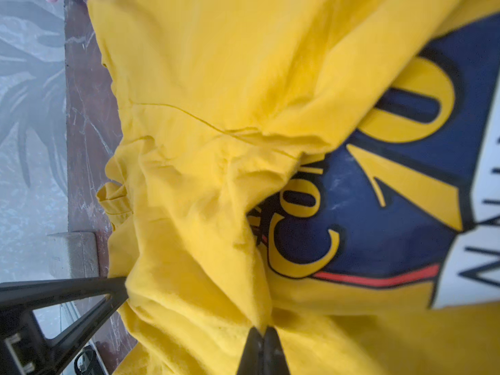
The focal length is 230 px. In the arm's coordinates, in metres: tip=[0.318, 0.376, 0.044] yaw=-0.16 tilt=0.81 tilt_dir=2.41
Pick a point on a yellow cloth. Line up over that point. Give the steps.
Yellow cloth: at (246, 84)
Where the gripper would land: (289, 314)
Offset right in the image ~ -0.018 m
Offset up in the image ~ 0.103 m
Image right, in the arm's axes = (cos(yaw), sin(yaw)) = (cos(-0.16), sin(-0.16)) = (0.987, -0.159)
Image up, in the arm's axes = (-sin(yaw), cos(yaw)) = (0.159, 0.987)
Move = offset right * image right + offset up * image up = -0.018 * (0.987, -0.159) + 0.103 * (0.159, 0.987) = (-0.001, 0.105) m
Target = tip + move = (0.318, 0.376) + (-0.001, 0.105) = (0.317, 0.481) m
Length of the move = sqrt((-0.001)**2 + 0.105**2) = 0.105 m
Lined up to begin with (within 0.02 m)? 0.105 >= 0.02, so no
